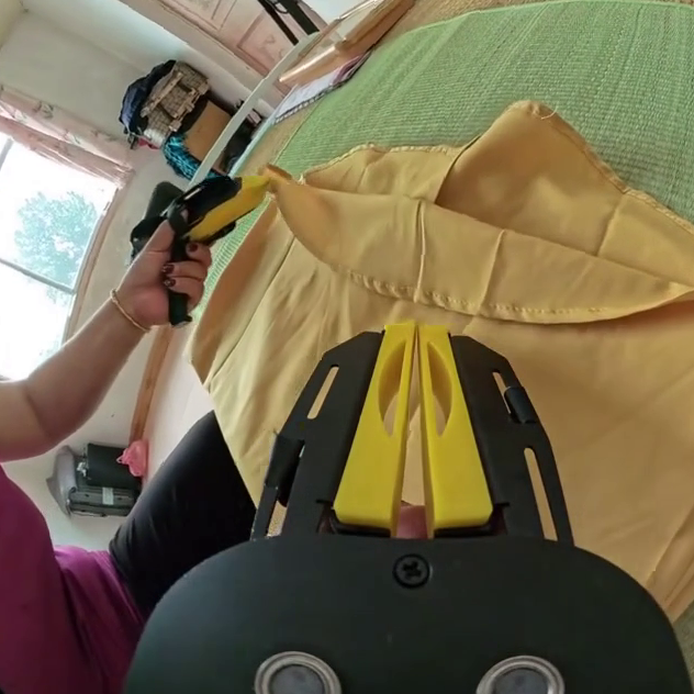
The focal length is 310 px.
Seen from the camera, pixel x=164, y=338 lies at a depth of 114.6in.
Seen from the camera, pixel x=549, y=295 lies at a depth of 5.7in.
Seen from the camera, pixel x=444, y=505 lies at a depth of 2.4in.
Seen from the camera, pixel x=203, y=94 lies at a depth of 61.0in.
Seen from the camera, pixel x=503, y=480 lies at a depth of 2.4in.
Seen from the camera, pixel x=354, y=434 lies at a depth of 3.1in.
